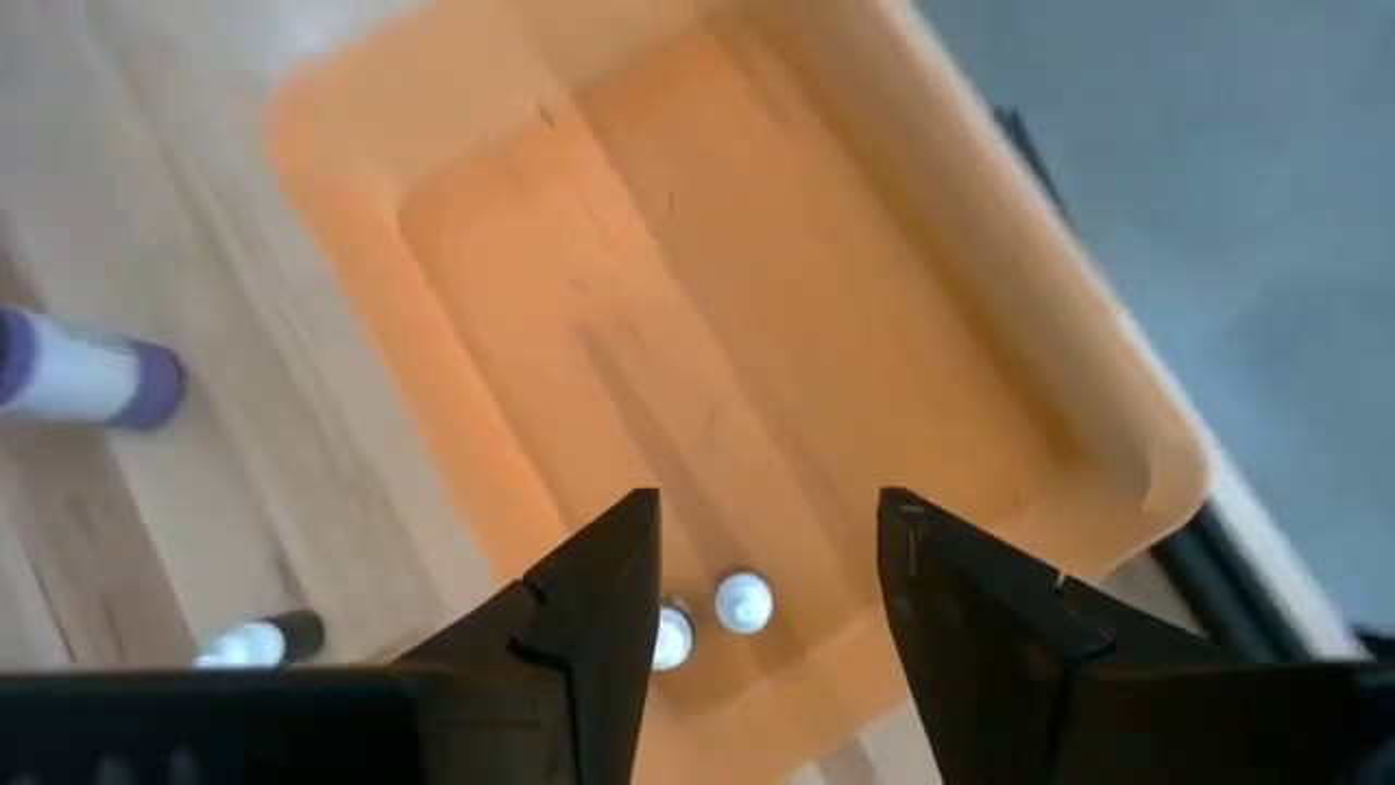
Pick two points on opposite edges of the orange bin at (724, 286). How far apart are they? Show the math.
True span ≈ 20.8 cm
Opposite edges: (449, 483), (995, 136)
Span in the image = √((995 - 449)² + (483 - 136)²) = 647 px
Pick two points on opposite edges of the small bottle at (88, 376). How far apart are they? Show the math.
True span ≈ 3.1 cm
Opposite edges: (84, 422), (94, 331)
Span in the image = √((94 - 84)² + (422 - 331)²) = 92 px
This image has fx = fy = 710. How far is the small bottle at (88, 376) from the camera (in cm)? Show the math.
Distance = focal length · true span / span in the image = 710 · 3.1 / 92 = 23.9 cm
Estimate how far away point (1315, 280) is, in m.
1.081
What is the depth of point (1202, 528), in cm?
24.3
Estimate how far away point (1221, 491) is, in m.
0.249
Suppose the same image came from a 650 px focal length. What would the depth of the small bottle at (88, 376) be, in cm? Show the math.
Distance = focal length · true span / span in the image = 650 · 3.1 / 92 = 21.9 cm
